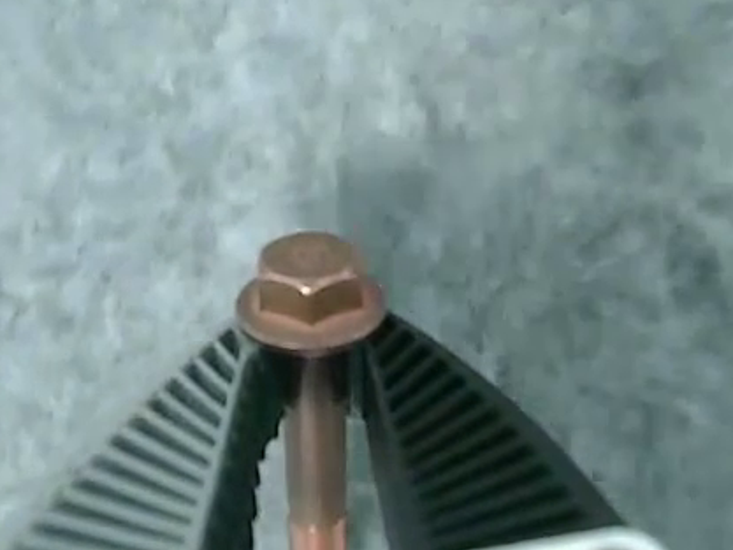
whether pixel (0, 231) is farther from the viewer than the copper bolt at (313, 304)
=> Yes.
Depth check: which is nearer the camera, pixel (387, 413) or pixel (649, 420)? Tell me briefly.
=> Pixel (387, 413).
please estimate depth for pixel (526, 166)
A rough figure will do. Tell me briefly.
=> Somewhere near 6 inches.
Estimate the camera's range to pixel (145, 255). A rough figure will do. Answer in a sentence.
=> Its depth is about 6 inches.
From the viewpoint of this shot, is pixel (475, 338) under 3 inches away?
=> No.
